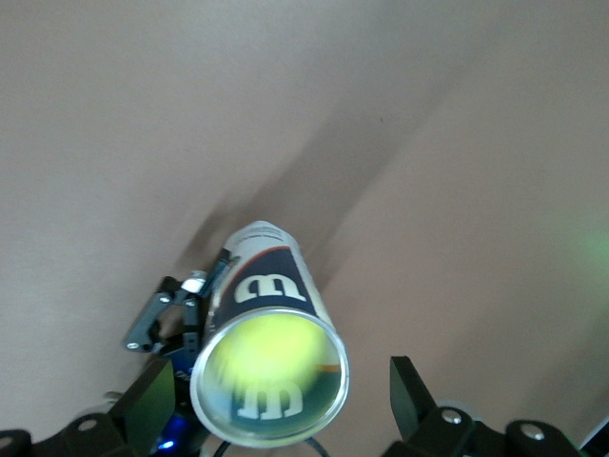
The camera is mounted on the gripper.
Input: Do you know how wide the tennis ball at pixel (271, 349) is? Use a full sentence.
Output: The width across the tennis ball at pixel (271, 349) works out to 5.5 cm.
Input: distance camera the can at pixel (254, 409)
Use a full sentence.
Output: The can at pixel (254, 409) is at a depth of 18.3 cm.
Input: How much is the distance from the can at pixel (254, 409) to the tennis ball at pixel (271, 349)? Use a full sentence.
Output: As the crow flies, the can at pixel (254, 409) to the tennis ball at pixel (271, 349) is 3.0 cm.
